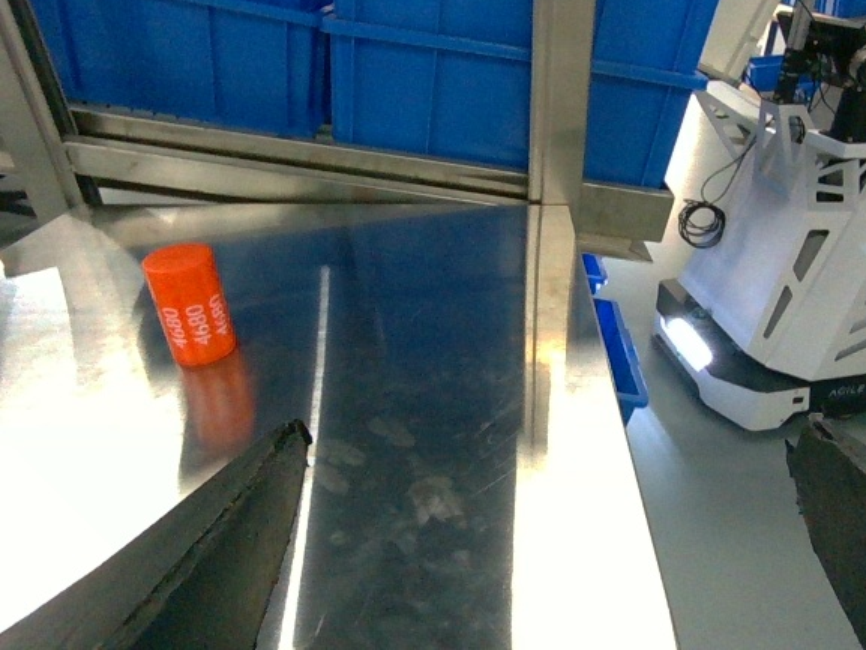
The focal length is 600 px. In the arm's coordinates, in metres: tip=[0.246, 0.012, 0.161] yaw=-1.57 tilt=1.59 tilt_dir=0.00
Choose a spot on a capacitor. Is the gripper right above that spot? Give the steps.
Capacitor: at (189, 302)
Where the gripper would land: below the image
Error right in the image ≈ -0.228 m
Error up in the image ≈ 0.297 m
Image right, in the arm's axes = (cos(yaw), sin(yaw)) = (cos(-1.57), sin(-1.57)) = (0.001, -1.000)
Image up, in the arm's axes = (-sin(yaw), cos(yaw)) = (1.000, 0.001)
Move = error right × image right + error up × image up = -0.228 × (0.001, -1.000) + 0.297 × (1.000, 0.001) = (0.297, 0.228) m
New position = tip + move = (0.246, 0.012) + (0.297, 0.228) = (0.543, 0.240) m
Length of the move = √(0.297² + 0.228²) = 0.374 m
Lined up (within 0.02 m)? 0.374 ≥ 0.02, so no
